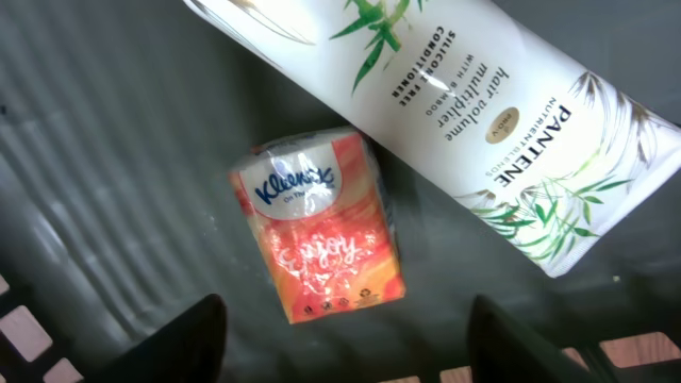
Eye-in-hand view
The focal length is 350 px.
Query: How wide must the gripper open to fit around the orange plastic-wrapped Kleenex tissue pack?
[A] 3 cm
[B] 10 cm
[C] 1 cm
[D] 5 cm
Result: [D]
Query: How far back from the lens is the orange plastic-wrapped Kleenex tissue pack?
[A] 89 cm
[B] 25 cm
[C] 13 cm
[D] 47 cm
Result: [C]
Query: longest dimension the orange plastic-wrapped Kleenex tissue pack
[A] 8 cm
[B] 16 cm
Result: [A]
